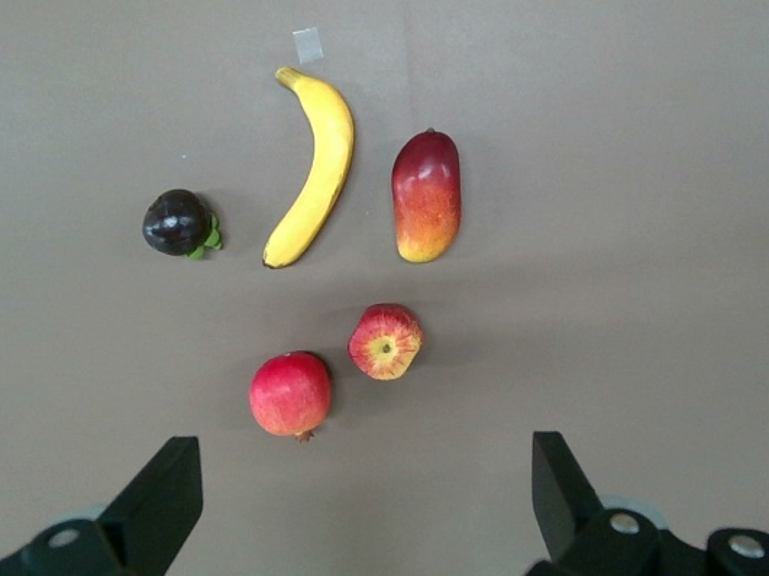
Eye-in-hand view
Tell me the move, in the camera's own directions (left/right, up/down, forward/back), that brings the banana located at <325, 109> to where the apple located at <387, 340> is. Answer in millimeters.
right by 57; down by 212; forward by 0
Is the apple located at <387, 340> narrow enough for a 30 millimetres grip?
No.
